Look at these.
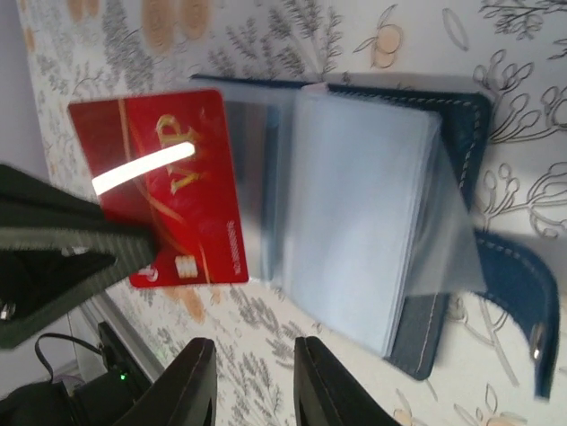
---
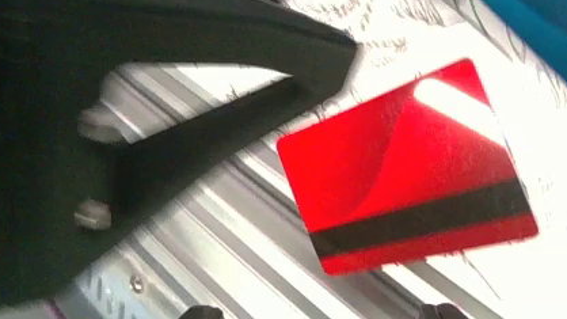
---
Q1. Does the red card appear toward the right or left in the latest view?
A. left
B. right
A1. B

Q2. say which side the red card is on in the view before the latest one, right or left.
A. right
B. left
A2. B

